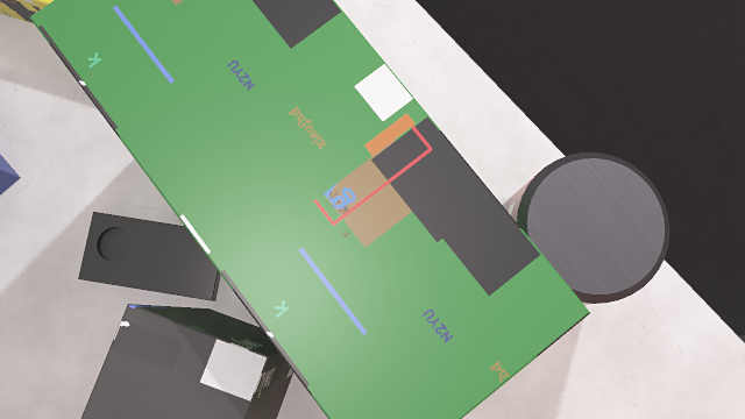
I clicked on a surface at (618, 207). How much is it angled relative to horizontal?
0°
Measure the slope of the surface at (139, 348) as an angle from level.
0°
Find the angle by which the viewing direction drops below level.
81°
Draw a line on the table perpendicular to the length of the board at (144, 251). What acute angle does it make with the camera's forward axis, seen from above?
9°
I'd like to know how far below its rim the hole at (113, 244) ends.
0.006 m
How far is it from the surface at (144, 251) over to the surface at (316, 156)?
0.206 m
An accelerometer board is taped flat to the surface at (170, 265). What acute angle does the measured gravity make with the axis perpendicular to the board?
0°
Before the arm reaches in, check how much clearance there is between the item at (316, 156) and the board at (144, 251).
0.004 m
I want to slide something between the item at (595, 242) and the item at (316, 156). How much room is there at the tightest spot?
0.008 m
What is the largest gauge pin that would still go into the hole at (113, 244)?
0.021 m
